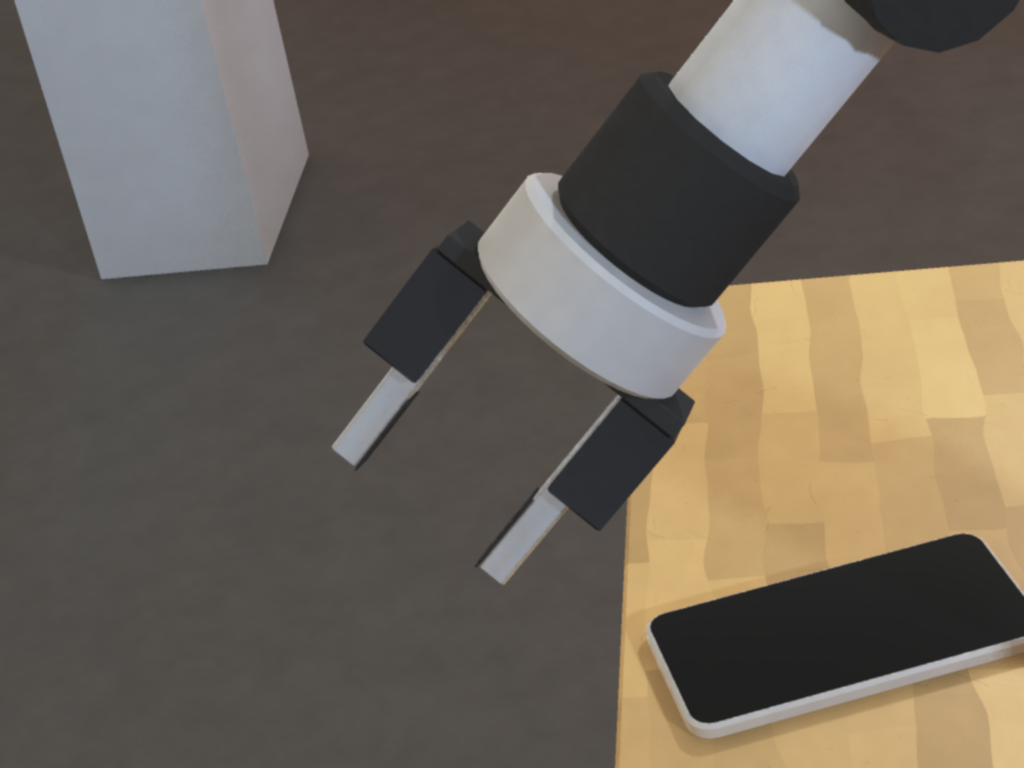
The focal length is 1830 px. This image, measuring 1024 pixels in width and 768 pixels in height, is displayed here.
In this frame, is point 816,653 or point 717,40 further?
point 816,653

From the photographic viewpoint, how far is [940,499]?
852mm

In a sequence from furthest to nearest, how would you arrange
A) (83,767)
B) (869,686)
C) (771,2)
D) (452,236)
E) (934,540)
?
(83,767) > (934,540) > (869,686) > (452,236) > (771,2)

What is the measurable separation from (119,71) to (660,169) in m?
2.155

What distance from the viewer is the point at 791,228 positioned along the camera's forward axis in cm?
255.0

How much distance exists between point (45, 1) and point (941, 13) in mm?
2184

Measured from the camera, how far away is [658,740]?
0.750m

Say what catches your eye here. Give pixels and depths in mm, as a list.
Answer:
- phone (838, 634): 774 mm

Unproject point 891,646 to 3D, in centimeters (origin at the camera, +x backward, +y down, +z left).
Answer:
(-76.4, 10.9, -15.8)

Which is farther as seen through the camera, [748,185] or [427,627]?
[427,627]

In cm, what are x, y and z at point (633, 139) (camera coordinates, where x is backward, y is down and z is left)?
(-49.1, -6.5, -3.2)

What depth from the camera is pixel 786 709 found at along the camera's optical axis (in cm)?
74.5

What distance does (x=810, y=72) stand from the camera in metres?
0.479

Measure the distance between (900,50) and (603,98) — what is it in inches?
19.22

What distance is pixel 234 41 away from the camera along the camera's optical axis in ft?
8.539

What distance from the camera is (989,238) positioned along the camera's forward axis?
2.450 metres

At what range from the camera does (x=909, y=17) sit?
463mm

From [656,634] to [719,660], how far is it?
33mm
